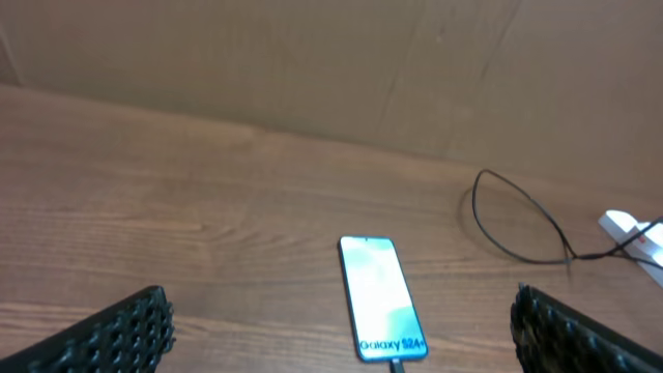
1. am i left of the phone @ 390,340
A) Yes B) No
A)
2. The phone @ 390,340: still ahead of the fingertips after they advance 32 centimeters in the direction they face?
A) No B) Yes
A)
